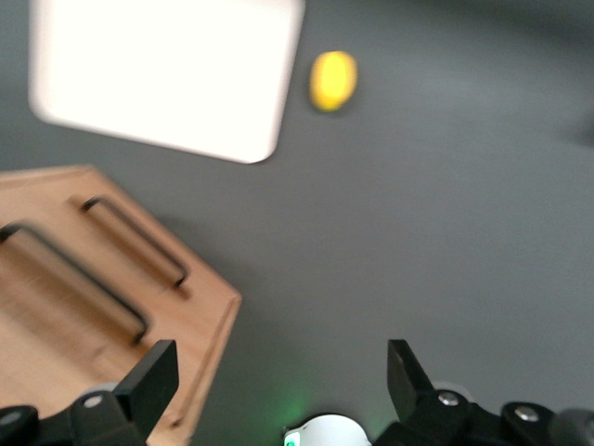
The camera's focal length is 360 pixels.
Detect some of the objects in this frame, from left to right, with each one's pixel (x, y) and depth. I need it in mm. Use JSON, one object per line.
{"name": "wooden drawer box", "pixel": [90, 281], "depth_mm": 359}
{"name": "white tray", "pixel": [208, 77], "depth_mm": 556}
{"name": "yellow lemon", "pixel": [333, 76], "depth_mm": 531}

